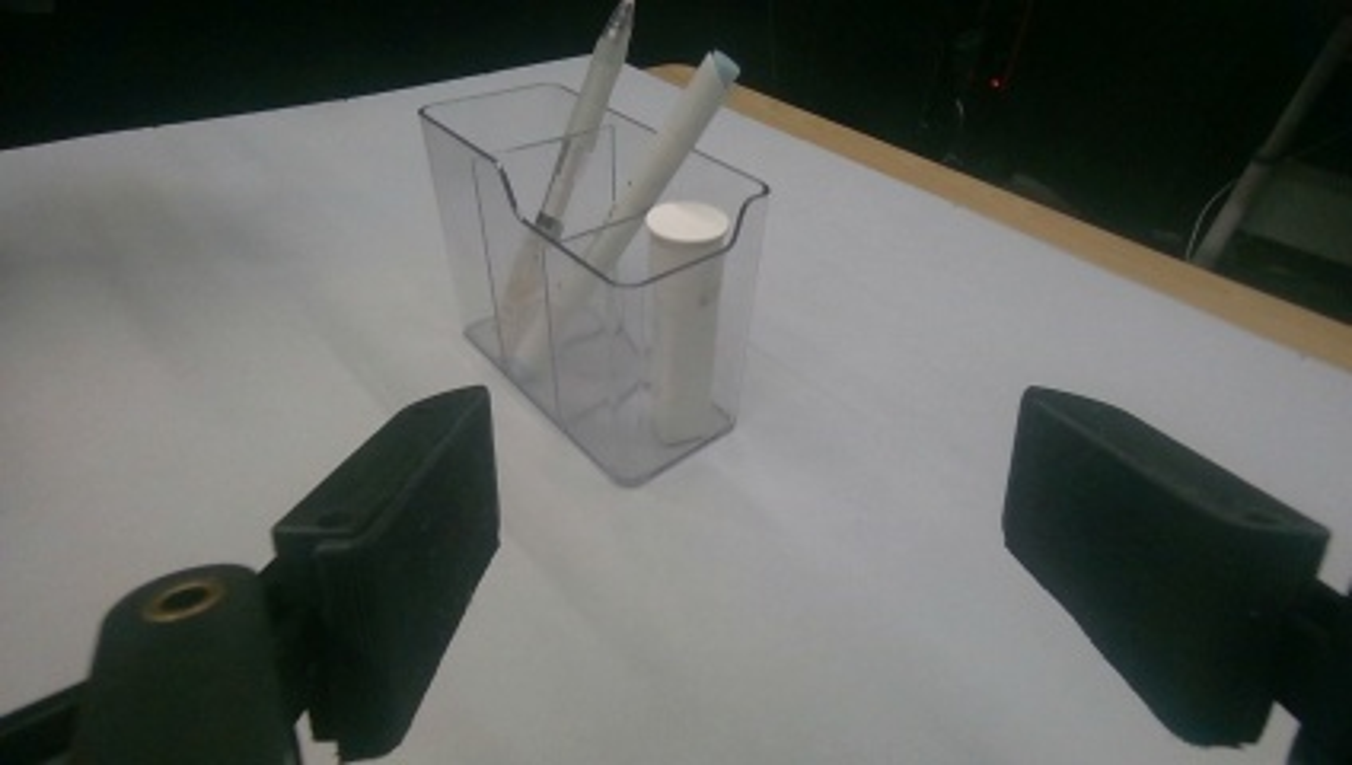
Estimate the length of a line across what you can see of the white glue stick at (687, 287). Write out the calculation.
True size ≈ 8.5 cm
Endpoints: (687, 202), (687, 438)
Size in pixels = 438 − 202 = 236 px
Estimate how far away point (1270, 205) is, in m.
1.413
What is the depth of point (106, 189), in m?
0.411
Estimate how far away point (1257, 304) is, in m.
0.411
